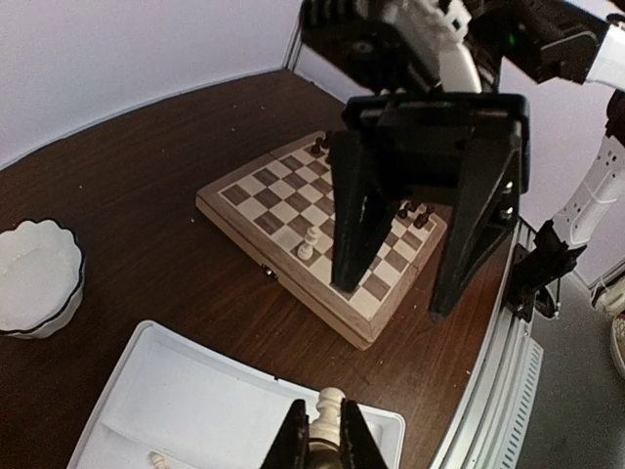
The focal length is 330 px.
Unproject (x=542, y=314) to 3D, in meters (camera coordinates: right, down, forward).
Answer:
(0.416, 0.131, 0.514)

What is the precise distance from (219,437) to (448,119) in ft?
1.003

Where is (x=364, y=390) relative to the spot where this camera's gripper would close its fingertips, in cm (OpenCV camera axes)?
(4.7, 10.9, 24.6)

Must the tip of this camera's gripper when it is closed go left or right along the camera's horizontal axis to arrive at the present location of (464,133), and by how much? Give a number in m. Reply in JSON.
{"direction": "right", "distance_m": 0.062}

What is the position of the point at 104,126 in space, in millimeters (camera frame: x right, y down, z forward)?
(-371, -202, 454)

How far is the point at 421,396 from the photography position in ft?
1.158

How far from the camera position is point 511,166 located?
0.118 meters

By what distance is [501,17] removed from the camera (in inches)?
6.10

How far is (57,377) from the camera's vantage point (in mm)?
233

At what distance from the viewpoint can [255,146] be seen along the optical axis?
0.538m

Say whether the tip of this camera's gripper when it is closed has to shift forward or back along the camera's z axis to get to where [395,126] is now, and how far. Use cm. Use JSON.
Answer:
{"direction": "forward", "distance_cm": 5.5}

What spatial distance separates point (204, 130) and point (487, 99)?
50.2 cm

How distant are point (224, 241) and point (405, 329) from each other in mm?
257

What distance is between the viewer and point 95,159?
408mm

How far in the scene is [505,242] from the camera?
0.617 metres

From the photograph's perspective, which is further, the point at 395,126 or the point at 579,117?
the point at 579,117

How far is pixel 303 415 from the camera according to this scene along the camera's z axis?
8.1 centimetres

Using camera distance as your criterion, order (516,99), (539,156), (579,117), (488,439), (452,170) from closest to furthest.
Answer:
(516,99)
(452,170)
(488,439)
(579,117)
(539,156)

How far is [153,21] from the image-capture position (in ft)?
1.435

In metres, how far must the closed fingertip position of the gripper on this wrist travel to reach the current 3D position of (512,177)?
0.119

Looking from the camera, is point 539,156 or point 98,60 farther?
point 539,156

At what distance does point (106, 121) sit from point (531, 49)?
600 millimetres

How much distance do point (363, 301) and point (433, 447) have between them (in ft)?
0.640

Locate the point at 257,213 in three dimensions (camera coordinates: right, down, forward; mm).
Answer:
(-81, -40, 413)

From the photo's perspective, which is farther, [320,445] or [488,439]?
[488,439]

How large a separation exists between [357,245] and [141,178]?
15.13 inches

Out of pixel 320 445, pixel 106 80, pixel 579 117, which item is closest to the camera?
pixel 320 445
